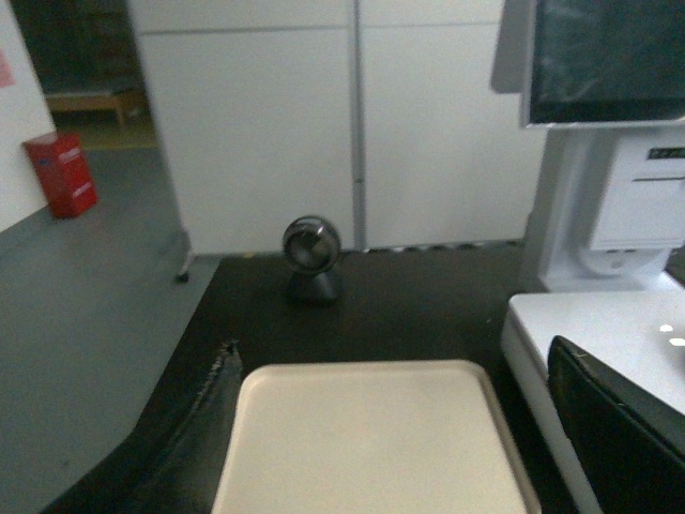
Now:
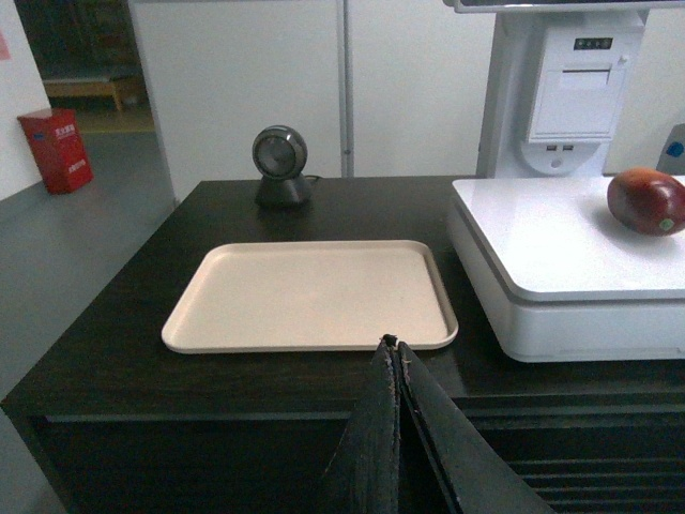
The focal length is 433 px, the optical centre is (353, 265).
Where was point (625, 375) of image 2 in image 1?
out of view
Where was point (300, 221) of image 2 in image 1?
[336, 320]
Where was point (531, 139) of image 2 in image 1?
[594, 247]
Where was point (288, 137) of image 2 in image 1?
[320, 230]
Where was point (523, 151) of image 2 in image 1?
[582, 253]
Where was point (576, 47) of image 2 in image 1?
[649, 157]
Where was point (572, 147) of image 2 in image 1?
[635, 250]
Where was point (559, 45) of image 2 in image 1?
[631, 156]
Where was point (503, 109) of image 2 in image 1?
[561, 210]
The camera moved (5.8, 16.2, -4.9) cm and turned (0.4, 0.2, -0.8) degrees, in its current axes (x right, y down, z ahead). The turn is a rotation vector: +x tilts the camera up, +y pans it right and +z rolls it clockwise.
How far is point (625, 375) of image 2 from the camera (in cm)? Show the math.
In image 1: out of view, so can't triangulate
Depth ≈ 38.5 cm
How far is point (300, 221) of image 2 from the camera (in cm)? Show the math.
In image 1: (336, 320)
Lens distortion: small
Without the rotation = (336, 320) rotated by (-0.4, -0.2, 0.8) degrees = (334, 323)
Shift in y = 323 - 221 = 102 px
Pixels from centre = 323 - 265 = 58 px
Depth = (focal length × move down - pixels from centre × move ahead) / shift = (433 × 16.2 - 58 × (-4.9)) / 102 = (7014.6 - (-284.2)) / 102 = 7298.8 / 102 = 71.6 cm
